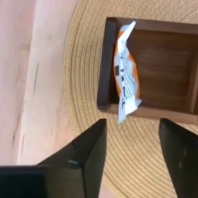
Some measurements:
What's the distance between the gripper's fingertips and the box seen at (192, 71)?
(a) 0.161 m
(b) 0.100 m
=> (b) 0.100 m
